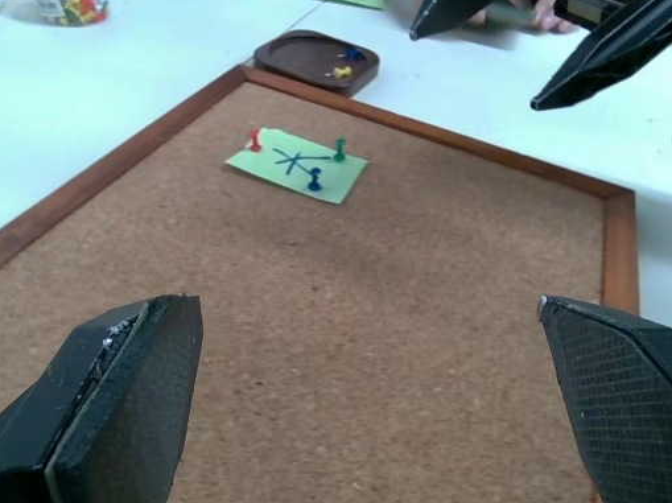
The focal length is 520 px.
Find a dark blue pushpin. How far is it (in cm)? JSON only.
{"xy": [316, 186], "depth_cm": 30.1}
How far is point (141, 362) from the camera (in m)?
0.071
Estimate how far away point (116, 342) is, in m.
0.072
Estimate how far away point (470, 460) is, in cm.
19.3
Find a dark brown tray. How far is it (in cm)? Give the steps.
Location: (304, 54)
Endpoints: (267, 43), (373, 77)
Apparent size = √((373 − 267)² + (77 − 43)²) = 111 px
True size ≈ 9.6 cm
Depth = focal length × true size ÷ apparent size = 520 × 9.6 ÷ 111 = 45.0 cm
